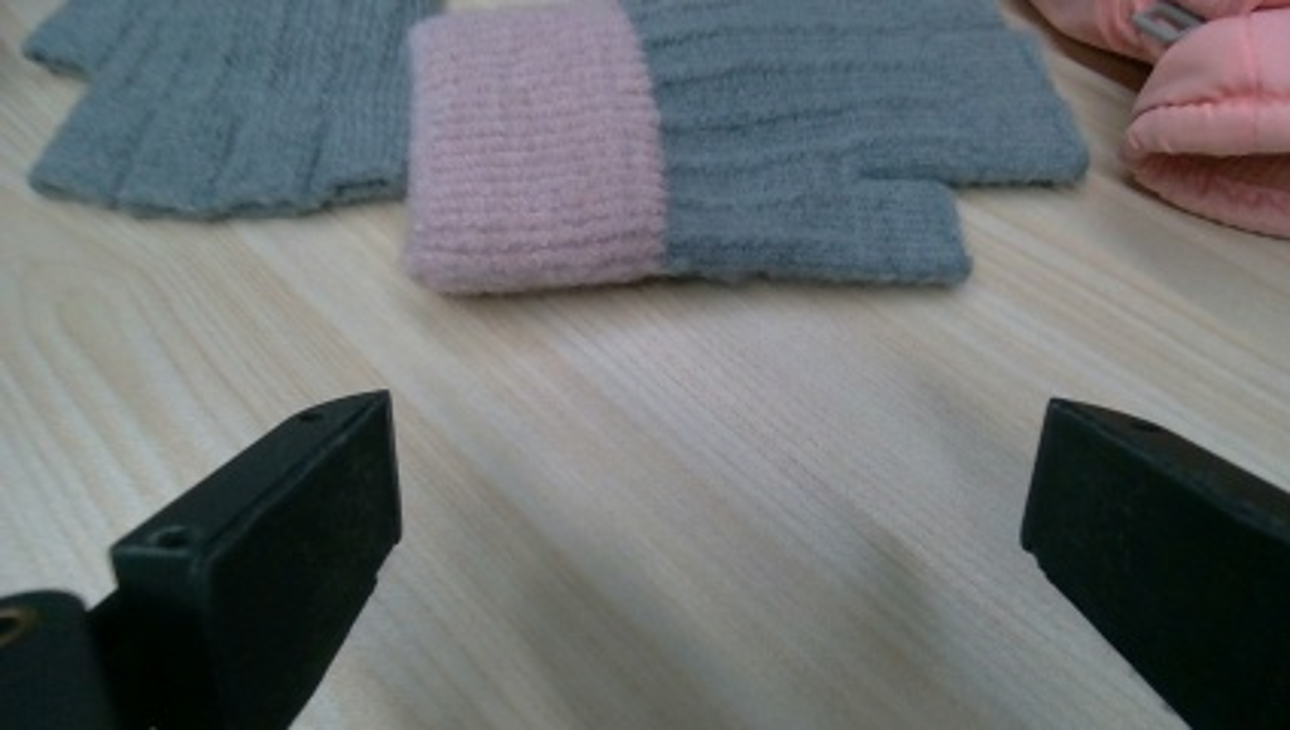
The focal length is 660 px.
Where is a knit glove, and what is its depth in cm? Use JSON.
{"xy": [728, 141], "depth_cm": 15.8}
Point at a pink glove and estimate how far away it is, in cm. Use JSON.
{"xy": [1206, 144], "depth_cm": 13.0}
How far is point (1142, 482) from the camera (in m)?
0.070
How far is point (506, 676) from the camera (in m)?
0.111
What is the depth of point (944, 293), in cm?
14.2
